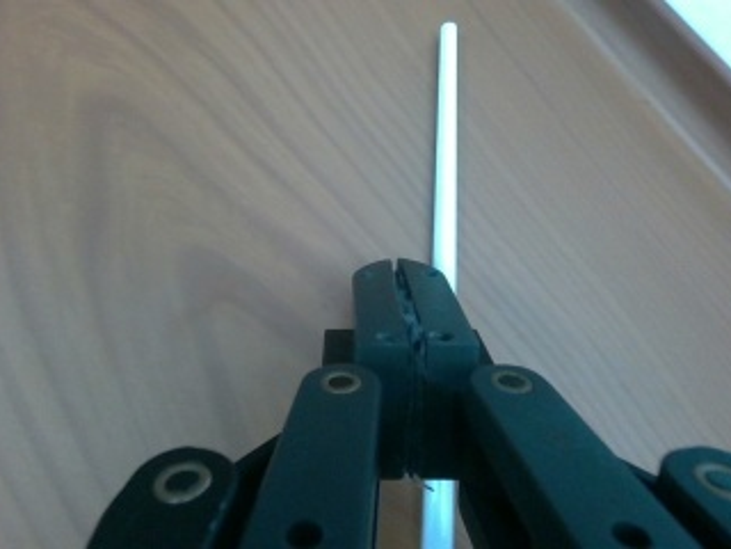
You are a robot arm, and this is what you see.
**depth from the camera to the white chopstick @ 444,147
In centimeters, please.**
12.2 cm from the camera.

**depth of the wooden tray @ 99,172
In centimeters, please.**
12.2 cm from the camera.

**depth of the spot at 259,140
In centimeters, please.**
12.3 cm from the camera.

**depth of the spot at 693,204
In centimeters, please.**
11.8 cm from the camera.

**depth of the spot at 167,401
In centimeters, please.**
11.1 cm from the camera.

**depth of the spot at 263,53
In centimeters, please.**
12.8 cm from the camera.

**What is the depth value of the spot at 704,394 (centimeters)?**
I'd say 11.0 cm.

